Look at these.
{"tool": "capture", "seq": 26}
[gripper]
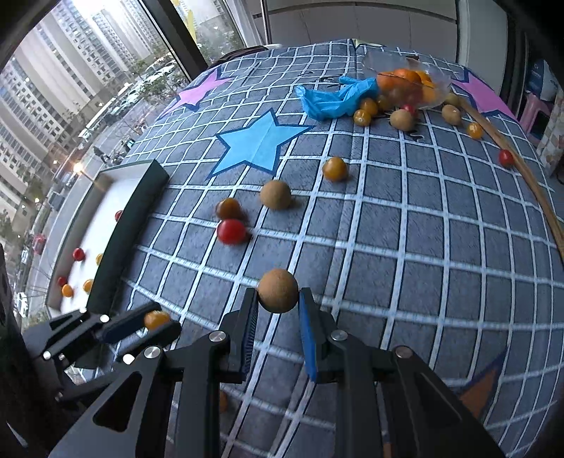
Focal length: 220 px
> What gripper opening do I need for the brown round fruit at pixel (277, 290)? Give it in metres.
0.023
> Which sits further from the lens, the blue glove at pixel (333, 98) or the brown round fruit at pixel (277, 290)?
blue glove
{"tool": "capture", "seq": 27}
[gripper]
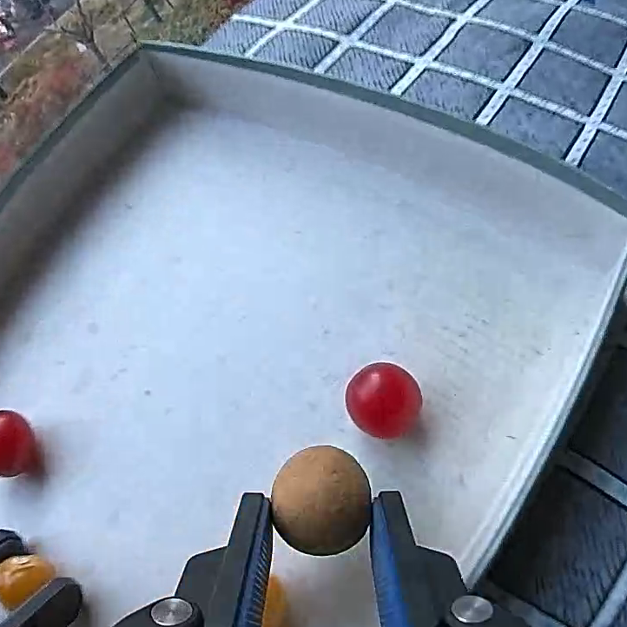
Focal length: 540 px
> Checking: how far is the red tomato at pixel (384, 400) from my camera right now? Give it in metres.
0.137
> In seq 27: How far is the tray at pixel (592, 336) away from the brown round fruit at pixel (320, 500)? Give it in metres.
0.075
